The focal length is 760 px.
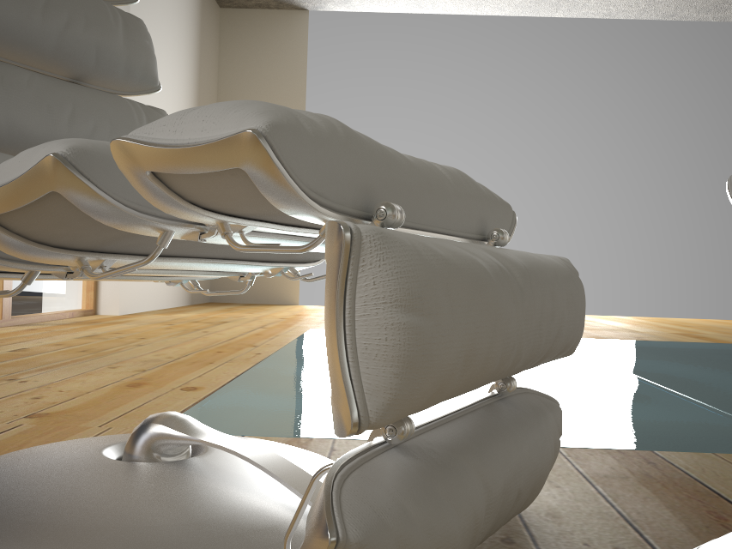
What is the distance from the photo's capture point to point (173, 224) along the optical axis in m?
0.61

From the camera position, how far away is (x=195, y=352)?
2485mm

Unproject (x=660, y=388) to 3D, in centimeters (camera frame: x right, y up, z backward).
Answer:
(77, -30, -197)

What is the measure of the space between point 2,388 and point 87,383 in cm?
18

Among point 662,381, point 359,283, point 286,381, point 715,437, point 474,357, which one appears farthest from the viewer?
point 662,381

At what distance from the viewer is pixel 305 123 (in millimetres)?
525

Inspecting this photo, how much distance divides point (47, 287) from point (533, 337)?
3.45m

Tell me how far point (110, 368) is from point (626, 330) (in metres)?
3.18

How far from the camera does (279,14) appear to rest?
6.31m

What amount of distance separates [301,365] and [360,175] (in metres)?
1.68

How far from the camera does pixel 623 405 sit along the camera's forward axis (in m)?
1.67

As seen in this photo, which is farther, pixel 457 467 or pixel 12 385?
pixel 12 385

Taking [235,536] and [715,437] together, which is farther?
[715,437]

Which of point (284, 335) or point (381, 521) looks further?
point (284, 335)

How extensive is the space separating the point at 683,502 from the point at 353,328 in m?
0.70

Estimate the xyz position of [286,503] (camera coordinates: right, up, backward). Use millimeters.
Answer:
(-78, -223, -744)

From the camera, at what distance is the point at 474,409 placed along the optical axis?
74 centimetres

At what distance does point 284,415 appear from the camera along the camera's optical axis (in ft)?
4.70

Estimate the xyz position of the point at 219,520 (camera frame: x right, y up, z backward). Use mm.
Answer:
(-132, -221, -689)

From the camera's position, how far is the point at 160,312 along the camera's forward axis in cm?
462

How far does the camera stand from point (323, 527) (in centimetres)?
44

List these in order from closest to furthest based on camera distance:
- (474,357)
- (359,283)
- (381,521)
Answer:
(359,283)
(381,521)
(474,357)

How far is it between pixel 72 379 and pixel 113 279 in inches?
39.9
